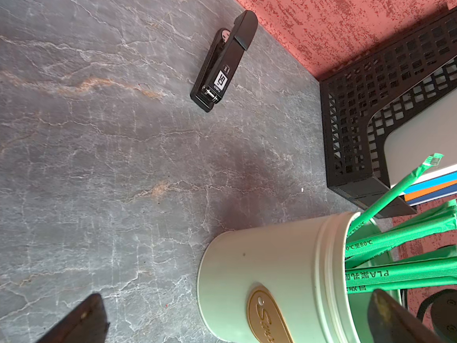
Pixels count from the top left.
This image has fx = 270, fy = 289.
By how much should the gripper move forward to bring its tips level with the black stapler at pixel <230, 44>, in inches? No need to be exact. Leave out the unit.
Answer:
12
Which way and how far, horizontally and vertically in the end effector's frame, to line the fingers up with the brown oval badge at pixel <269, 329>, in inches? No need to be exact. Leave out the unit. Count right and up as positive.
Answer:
+1, -5
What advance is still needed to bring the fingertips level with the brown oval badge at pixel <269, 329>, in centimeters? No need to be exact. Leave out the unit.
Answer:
7
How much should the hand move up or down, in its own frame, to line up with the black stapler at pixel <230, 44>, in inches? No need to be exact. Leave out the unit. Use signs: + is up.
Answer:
+2
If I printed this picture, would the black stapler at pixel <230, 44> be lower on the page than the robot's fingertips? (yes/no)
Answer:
no
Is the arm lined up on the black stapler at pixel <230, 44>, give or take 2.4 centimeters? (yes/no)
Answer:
no
